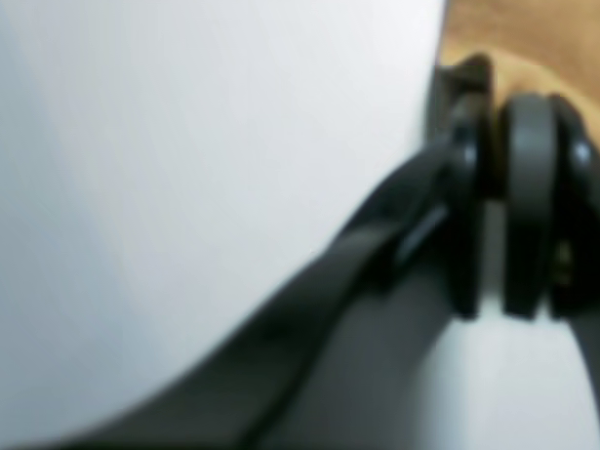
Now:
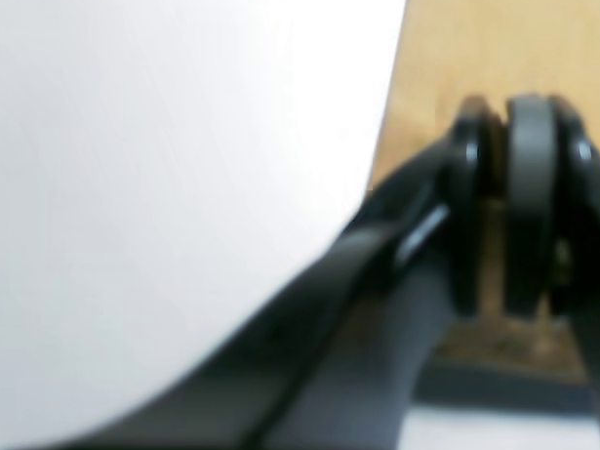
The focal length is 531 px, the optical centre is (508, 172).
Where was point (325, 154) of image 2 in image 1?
out of view
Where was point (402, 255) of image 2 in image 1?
on the gripper
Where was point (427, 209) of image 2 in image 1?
on the gripper
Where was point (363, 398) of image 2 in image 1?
on the gripper
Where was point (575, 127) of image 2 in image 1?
on the gripper
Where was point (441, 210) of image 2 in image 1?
on the gripper
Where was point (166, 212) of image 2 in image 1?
out of view
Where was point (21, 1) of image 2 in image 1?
out of view
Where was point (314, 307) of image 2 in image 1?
on the gripper
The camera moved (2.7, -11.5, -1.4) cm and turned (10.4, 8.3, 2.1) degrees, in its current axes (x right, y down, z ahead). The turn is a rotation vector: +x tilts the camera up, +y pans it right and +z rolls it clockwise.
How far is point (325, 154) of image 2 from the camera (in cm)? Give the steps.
Match in image 1: out of view, so can't triangulate
Estimated depth ≈ 20.4 cm
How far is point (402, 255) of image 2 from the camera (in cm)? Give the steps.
Match in image 1: it moves with the camera, so can't triangulate
Estimated depth ≈ 7.9 cm
